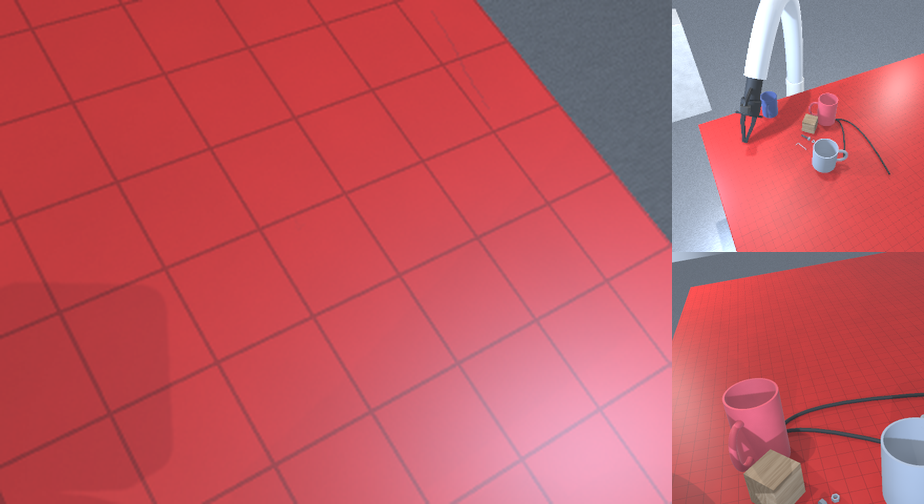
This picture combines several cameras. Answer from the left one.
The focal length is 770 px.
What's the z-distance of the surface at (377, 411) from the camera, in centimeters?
about 16.1 cm
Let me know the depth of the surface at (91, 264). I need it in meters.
about 0.160 m
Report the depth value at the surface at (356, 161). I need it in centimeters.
about 19.0 cm
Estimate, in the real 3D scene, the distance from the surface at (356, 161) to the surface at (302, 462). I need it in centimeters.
about 7.6 cm
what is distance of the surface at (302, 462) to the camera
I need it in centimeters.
about 15.2 cm
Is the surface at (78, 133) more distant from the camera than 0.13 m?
yes
